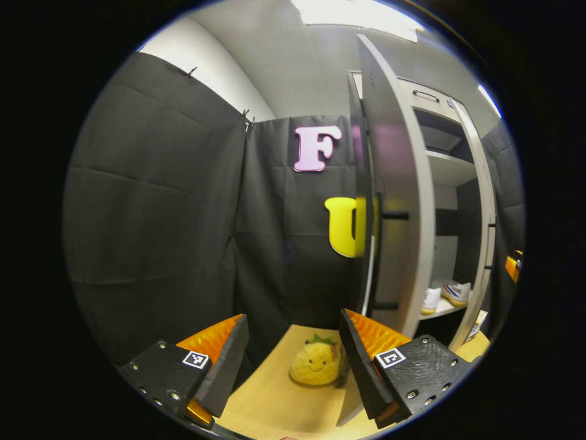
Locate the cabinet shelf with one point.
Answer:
[442,310]

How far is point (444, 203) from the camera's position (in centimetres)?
56.5

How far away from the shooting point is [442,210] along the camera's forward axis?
1.859 feet

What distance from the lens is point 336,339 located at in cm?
58.3

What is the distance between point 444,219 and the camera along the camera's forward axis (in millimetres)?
570
